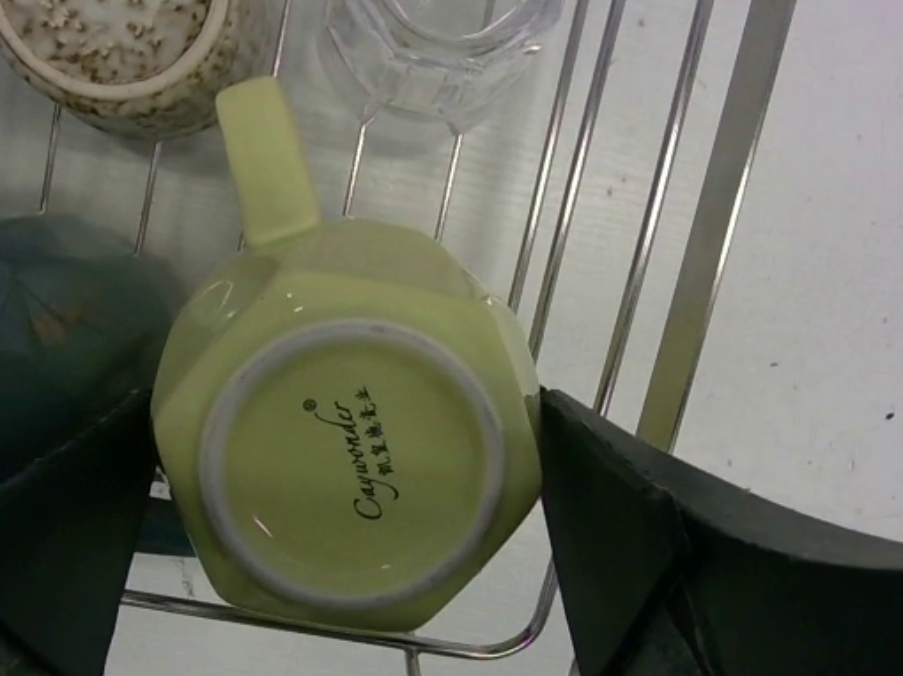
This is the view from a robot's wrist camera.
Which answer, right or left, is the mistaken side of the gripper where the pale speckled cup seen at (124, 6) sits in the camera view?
right

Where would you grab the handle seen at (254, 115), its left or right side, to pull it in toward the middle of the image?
right

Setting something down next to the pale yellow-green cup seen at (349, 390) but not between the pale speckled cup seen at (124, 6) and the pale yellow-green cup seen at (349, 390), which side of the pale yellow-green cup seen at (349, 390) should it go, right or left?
right

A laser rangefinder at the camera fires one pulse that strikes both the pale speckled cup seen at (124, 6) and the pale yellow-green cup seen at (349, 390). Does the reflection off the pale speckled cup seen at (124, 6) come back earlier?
no

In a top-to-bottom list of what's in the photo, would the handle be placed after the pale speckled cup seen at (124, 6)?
yes

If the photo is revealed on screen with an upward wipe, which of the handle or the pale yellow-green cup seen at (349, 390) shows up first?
the pale yellow-green cup

